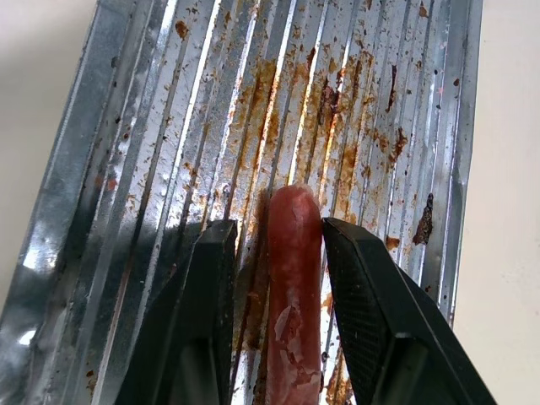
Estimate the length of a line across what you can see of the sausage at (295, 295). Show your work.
Real span ≈ 1.5 cm
Endpoints: (269, 295), (319, 295)
Span in pixels = 319 - 269 = 50 px
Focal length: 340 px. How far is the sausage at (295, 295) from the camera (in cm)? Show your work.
Depth = focal length * real span / span in pixels = 340 * 1.5 / 50 = 10.2 cm
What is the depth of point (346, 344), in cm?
8.8
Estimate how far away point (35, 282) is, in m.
0.078
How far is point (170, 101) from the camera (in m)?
0.101
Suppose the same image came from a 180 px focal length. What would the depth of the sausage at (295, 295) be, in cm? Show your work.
Depth = focal length * real span / span in pixels = 180 * 1.5 / 50 = 5.4 cm
